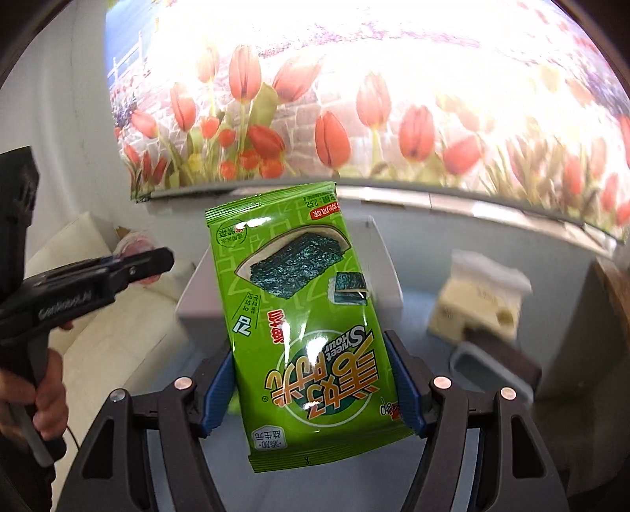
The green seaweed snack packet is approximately 6.5cm in width.
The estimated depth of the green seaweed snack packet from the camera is 9.3cm.
